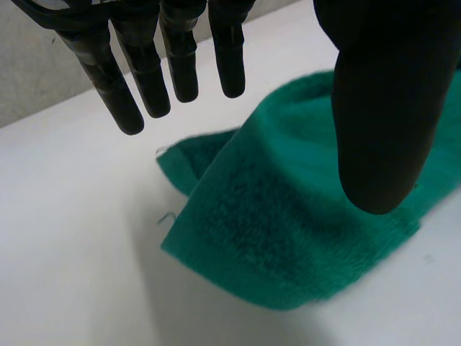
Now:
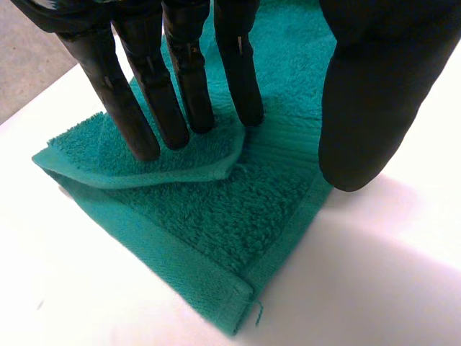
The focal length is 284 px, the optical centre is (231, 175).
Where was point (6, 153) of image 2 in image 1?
[80, 140]
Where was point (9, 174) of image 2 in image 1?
[76, 178]
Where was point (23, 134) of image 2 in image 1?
[103, 123]
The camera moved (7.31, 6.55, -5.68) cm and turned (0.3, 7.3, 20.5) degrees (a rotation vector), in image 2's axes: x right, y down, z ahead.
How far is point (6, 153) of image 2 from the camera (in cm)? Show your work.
Same point in image 1: (80, 140)
Lens distortion: small
Without the rotation = (80, 140) rotated by (-0.3, -7.3, -20.5) degrees = (28, 205)
Shift in y = 205 - 153 = 52 px
Pixels from centre = 205 - 175 = 30 px
Depth = (focal length * move down - pixels from centre * move ahead) / shift = (284 * 6.55 - 30 * (-5.68)) / 52 = (1860.2 - (-170.4)) / 52 = 2030.6 / 52 = 39.0 cm
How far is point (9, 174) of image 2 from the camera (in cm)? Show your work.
Same point in image 1: (76, 178)
Lens distortion: small
Without the rotation = (76, 178) rotated by (-0.3, -7.3, -20.5) degrees = (38, 245)
Shift in y = 245 - 174 = 71 px
Pixels from centre = 245 - 175 = 70 px
Depth = (focal length * move down - pixels from centre * move ahead) / shift = (284 * 6.55 - 70 * (-5.68)) / 71 = (1860.2 - (-397.6)) / 71 = 2257.8 / 71 = 31.8 cm
